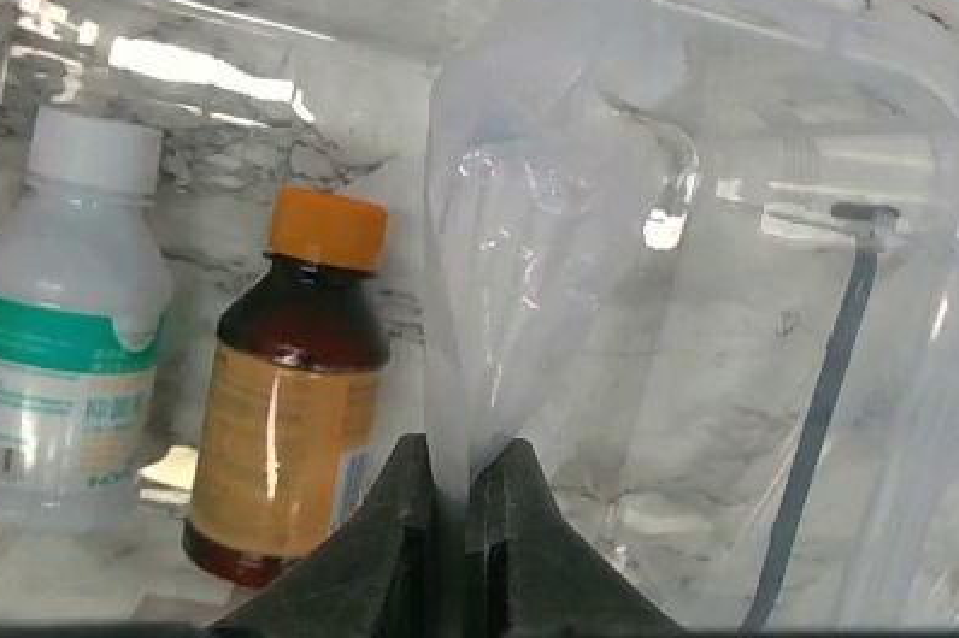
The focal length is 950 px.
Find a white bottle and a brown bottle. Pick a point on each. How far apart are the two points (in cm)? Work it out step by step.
White bottle: at (73, 343), depth ≈ 21.8 cm
Brown bottle: at (292, 388), depth ≈ 22.8 cm
Offset across the image ≈ 5.0 cm
Depth offset = 22.8 - 21.8 = 1.0 cm
Total distance = √(offset across the image² + depth offset²) = √(5.0² + 1.0²) = 5.1 cm
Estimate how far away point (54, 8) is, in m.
0.245
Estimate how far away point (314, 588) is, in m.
0.086
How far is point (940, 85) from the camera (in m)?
0.286
